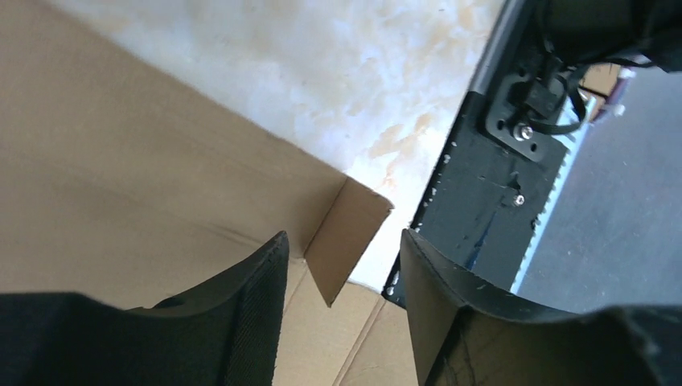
(1) Checking: how far is point (x=39, y=226) from my camera right now? No need to be exact. Tell me briefly.
Solution: 6 inches, roughly.
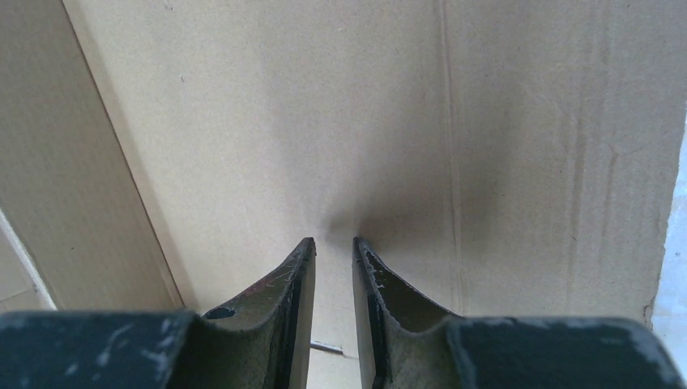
(2) Checking: how far is point (x=369, y=44) from my camera right now? No need to be exact. Tell me briefly.
Solution: 4 inches, roughly.
